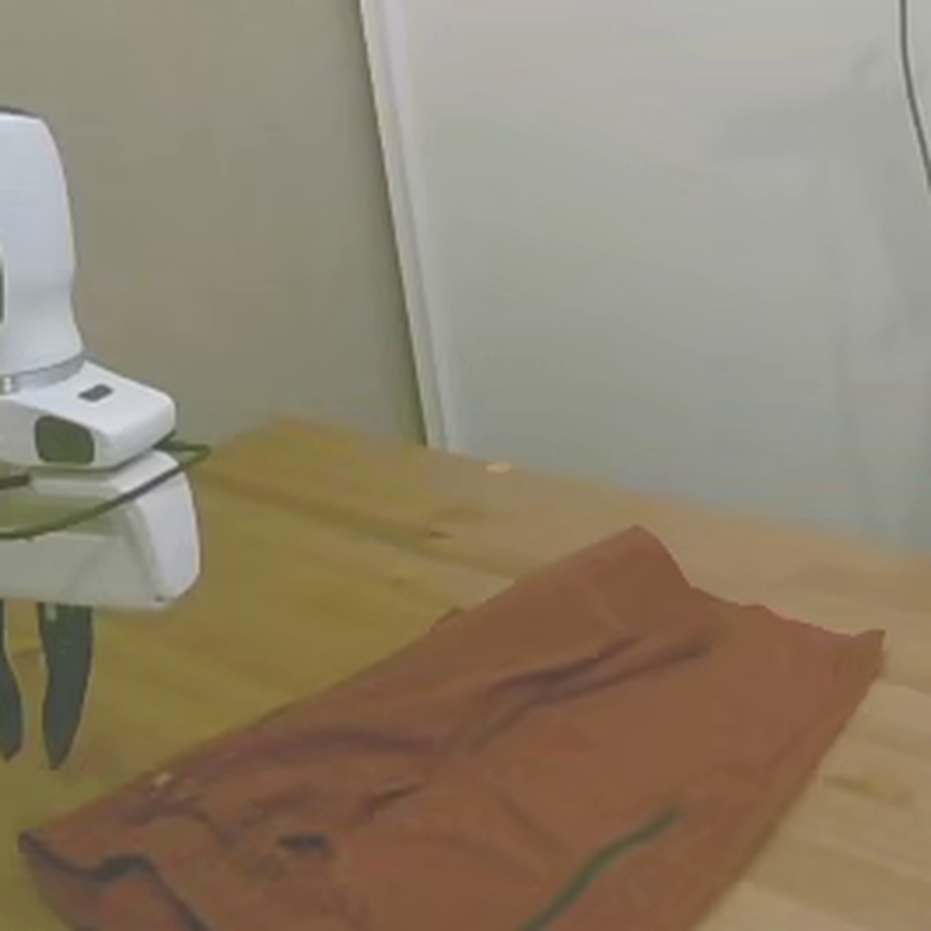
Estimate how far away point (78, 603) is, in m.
0.719
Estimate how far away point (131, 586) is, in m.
0.691
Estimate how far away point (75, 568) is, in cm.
69.9
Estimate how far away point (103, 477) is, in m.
0.674
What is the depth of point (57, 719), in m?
0.728
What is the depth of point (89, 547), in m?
0.694
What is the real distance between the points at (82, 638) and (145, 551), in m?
0.091
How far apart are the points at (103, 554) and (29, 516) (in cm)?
4.6
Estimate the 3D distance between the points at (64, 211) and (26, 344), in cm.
7.0
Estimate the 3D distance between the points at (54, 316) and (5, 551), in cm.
12.7
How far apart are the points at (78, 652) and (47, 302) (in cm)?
19.4
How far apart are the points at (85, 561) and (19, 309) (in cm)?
13.3
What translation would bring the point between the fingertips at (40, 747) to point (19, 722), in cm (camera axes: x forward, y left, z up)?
0.2, 1.2, 1.3
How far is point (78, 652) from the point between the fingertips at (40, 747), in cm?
6.3
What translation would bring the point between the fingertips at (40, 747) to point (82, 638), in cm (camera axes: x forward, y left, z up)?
-1.4, -2.7, 6.3
